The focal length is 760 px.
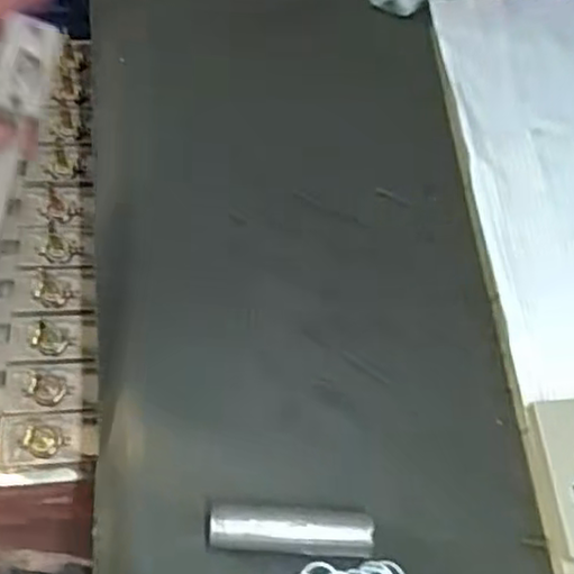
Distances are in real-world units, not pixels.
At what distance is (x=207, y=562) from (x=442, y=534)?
0.470 ft

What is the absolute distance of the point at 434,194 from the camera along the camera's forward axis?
1.828 feet

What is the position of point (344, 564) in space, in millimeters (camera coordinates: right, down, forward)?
(33, 163, 451)

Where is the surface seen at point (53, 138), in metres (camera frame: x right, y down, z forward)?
(-0.244, -0.155, 0.788)

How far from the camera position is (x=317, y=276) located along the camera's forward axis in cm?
53.9

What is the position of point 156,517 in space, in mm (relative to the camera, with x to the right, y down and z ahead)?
(-78, 137, 455)

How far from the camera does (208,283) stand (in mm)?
539

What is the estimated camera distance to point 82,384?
694 millimetres

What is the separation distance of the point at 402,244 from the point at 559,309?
116 millimetres

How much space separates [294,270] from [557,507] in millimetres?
228

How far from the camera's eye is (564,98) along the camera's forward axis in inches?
23.85

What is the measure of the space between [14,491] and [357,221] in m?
0.395

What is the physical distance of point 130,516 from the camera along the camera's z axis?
0.462 m

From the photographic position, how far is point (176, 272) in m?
0.552

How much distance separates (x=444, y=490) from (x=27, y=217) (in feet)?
1.656

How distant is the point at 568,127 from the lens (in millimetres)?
594

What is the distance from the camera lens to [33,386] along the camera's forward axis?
2.264 ft
